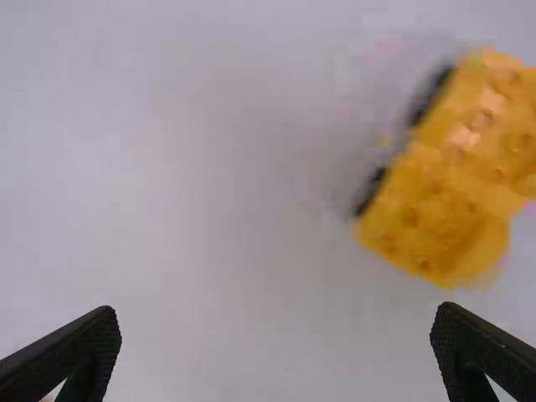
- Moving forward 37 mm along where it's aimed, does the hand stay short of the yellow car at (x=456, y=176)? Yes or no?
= yes
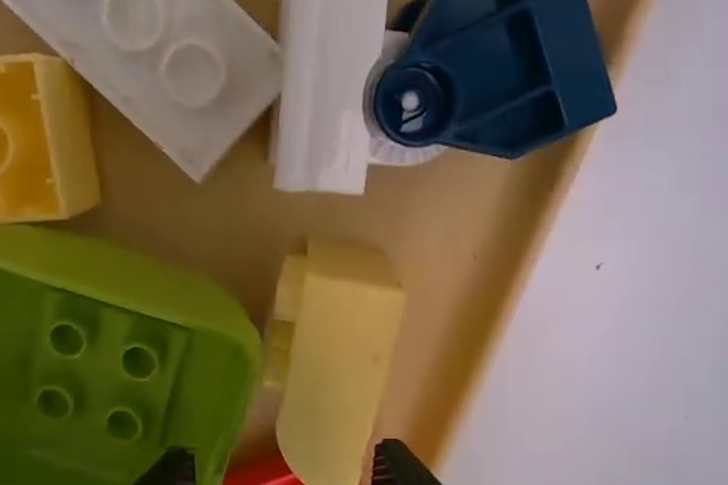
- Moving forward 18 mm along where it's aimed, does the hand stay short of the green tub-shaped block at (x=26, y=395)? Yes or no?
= yes
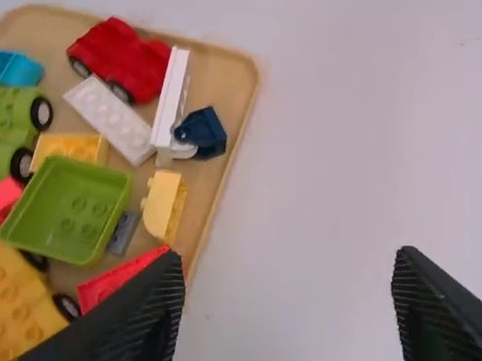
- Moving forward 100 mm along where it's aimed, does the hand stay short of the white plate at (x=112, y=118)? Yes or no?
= yes
